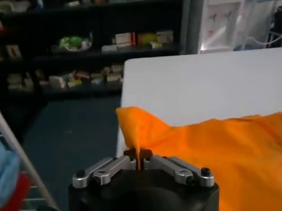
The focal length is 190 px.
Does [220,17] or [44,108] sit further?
[44,108]

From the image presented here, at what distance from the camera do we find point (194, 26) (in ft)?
5.09

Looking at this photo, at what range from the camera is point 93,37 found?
5.793ft

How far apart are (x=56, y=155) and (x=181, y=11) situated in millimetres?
1560

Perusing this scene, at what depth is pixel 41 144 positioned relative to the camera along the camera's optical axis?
4.663ft

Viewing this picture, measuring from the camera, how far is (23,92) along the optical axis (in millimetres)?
1803

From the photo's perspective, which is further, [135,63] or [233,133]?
[135,63]

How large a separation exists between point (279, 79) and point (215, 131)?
0.28 m

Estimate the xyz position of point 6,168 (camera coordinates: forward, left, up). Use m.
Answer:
(0.294, 0.224, -0.105)

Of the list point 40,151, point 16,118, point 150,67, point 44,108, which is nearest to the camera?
point 150,67

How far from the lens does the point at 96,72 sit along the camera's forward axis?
6.486ft

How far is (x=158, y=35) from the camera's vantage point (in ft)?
5.62

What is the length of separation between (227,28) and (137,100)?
4.539ft

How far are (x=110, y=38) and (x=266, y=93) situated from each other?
1588 mm

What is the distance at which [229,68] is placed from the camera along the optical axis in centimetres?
53.0

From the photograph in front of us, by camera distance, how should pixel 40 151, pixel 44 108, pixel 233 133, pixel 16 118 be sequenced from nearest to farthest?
pixel 233 133 < pixel 40 151 < pixel 16 118 < pixel 44 108

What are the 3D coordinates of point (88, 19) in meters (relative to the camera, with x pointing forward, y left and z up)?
(1.671, 0.476, 0.773)

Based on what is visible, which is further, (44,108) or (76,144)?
(44,108)

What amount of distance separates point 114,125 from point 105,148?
258 millimetres

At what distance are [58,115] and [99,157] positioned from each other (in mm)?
673

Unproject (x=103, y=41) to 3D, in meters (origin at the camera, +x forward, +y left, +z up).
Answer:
(1.792, 0.365, 0.610)

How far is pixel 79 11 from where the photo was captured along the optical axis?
5.339ft

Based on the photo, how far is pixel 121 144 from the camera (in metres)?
0.33
